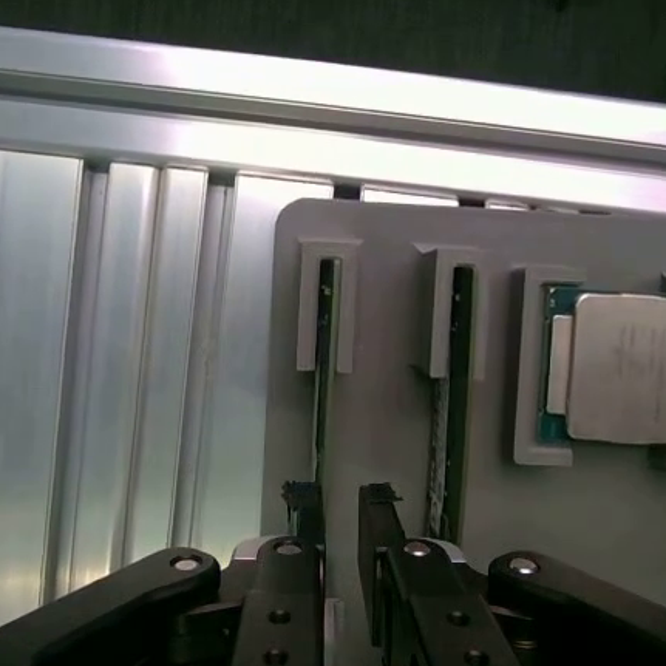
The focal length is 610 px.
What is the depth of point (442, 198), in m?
0.194
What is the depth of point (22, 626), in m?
0.080
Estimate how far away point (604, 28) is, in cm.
103.4
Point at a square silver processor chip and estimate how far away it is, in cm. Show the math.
Location: (635, 342)
Edges: (630, 442), (641, 296)
Span in the image = sqrt((641 - 630)^2 + (442 - 296)^2) = 146 px
Real span ≈ 4.2 cm
Distance from the camera = focal length * real span / span in the image = 610 * 4.2 / 146 = 17.5 cm
